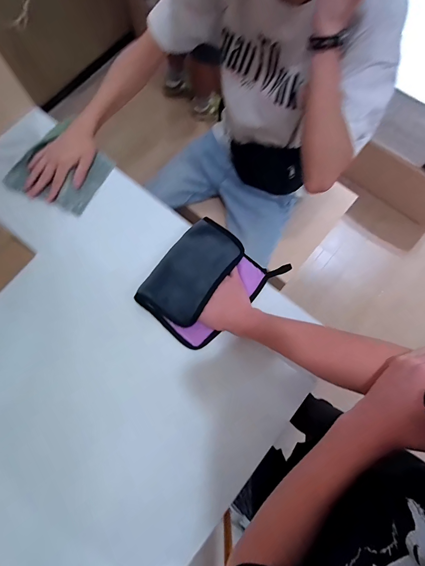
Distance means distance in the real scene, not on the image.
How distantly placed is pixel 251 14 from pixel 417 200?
1152mm

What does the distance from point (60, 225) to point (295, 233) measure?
73.3 centimetres

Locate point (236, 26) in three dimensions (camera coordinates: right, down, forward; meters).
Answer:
(0.047, -0.497, 0.595)

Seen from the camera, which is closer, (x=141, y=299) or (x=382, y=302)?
(x=141, y=299)

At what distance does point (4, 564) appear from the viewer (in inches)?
16.89

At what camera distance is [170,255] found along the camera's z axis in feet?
1.762

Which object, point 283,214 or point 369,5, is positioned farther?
point 283,214

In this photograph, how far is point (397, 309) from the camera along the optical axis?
57.15 inches

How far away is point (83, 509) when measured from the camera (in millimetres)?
471

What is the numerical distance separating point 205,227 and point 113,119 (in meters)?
1.370

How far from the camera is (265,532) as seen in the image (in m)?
0.314

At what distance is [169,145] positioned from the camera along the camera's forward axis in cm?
172.8

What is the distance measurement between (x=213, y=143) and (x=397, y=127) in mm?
762

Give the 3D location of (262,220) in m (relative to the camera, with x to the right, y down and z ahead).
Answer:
(0.148, -0.183, 0.907)

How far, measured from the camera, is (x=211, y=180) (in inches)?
36.87

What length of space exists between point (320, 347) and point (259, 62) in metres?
0.577

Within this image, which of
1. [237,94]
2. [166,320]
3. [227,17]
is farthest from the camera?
[237,94]

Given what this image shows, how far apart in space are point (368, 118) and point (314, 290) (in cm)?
108.4

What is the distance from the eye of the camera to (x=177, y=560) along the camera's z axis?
1.578 feet

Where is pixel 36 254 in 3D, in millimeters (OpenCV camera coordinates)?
(-323, -52, 566)

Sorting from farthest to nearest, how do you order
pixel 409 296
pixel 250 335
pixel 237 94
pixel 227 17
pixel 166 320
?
pixel 409 296 → pixel 237 94 → pixel 227 17 → pixel 166 320 → pixel 250 335

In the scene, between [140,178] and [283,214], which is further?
[140,178]

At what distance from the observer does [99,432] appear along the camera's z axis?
534 mm
